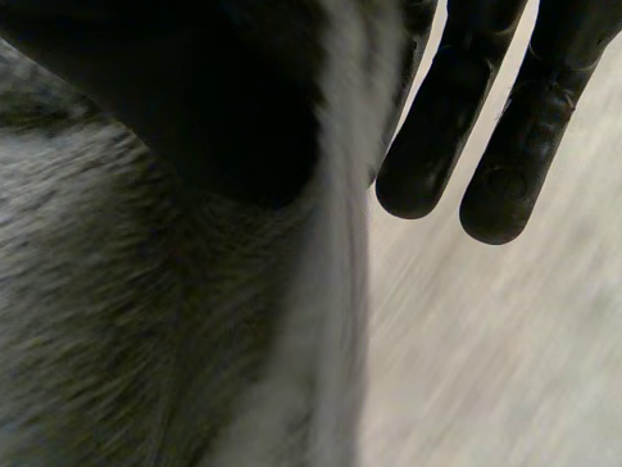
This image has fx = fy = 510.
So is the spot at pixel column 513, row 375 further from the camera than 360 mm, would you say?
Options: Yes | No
Yes
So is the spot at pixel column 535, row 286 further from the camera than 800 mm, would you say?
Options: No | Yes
No
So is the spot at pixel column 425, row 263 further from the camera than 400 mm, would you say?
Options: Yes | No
Yes
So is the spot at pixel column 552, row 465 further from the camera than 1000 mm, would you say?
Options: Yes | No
No
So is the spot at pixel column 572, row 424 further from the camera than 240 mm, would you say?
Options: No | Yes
Yes
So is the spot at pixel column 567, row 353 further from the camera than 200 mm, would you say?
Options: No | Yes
Yes
